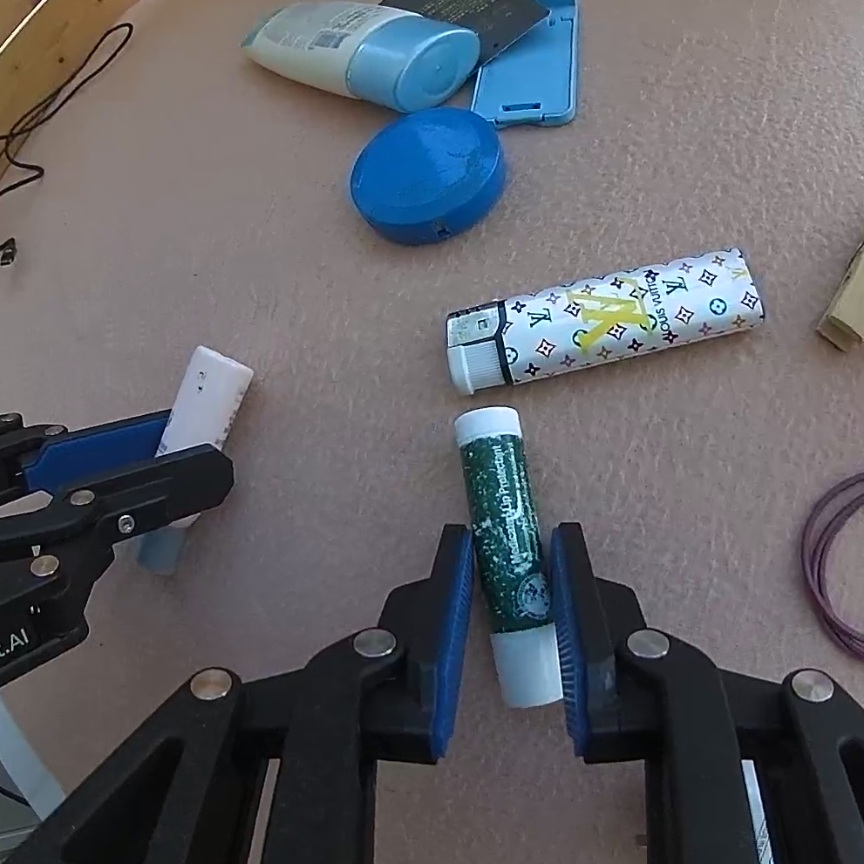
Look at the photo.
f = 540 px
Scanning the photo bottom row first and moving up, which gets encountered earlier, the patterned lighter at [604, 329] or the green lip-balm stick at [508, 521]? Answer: The green lip-balm stick
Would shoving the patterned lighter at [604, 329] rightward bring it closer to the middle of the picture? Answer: No
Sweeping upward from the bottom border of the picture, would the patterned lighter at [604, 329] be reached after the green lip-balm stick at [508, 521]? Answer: Yes
